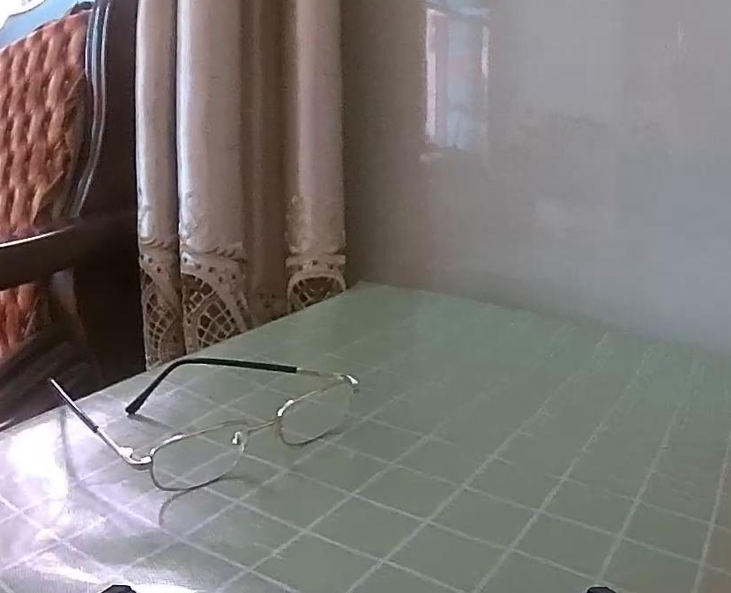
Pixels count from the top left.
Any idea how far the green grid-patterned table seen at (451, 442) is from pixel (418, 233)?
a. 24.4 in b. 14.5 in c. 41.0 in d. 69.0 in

b

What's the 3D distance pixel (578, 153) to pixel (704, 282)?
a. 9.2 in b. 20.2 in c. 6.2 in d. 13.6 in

c

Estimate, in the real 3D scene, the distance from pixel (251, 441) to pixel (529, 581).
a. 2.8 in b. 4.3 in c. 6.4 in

c

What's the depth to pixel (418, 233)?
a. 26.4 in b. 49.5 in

a

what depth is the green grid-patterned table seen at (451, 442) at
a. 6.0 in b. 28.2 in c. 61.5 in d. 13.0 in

d

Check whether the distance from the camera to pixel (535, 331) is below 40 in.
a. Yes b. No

a

